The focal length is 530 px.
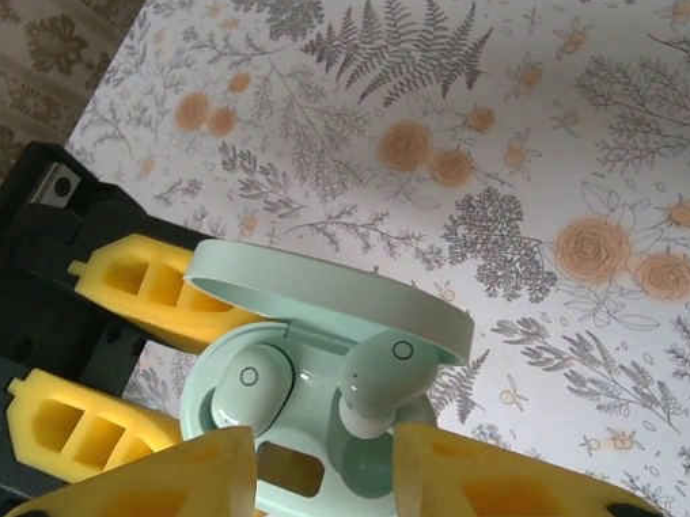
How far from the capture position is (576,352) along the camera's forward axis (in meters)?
0.325

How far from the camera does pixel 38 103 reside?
1.926 feet

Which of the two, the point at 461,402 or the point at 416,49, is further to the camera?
the point at 416,49

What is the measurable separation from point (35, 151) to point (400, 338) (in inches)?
4.86

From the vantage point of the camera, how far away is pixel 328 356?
123mm

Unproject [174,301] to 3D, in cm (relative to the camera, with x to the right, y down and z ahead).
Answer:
(-4.3, 1.1, 13.3)

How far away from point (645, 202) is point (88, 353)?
31.5 centimetres

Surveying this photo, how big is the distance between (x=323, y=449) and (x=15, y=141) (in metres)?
0.627

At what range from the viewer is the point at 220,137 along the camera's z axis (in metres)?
0.470

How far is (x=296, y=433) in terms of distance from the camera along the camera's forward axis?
0.386 feet

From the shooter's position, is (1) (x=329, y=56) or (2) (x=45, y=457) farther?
(1) (x=329, y=56)

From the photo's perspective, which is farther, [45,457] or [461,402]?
[461,402]

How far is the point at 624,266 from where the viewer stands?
32.4cm

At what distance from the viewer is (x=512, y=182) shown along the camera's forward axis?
360 mm

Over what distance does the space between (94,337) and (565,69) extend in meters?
0.338

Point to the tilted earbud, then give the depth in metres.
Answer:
(385,376), 0.108 metres

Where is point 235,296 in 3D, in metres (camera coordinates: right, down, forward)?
(-0.025, 0.009, 0.118)

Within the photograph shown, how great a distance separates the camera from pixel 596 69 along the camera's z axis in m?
0.352
